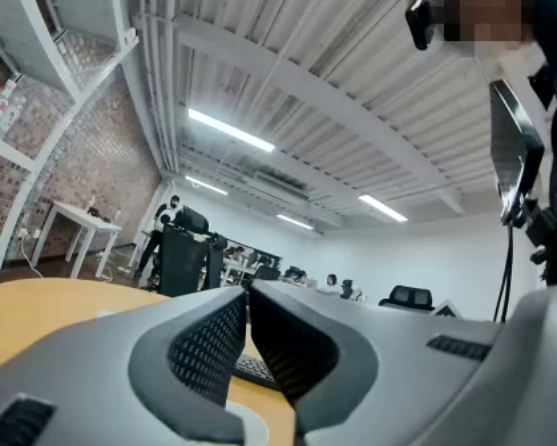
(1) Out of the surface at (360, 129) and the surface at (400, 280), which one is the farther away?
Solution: The surface at (400, 280).
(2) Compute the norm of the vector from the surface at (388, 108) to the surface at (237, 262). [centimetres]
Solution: About 379 cm.
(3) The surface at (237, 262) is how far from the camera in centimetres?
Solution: About 426 cm.
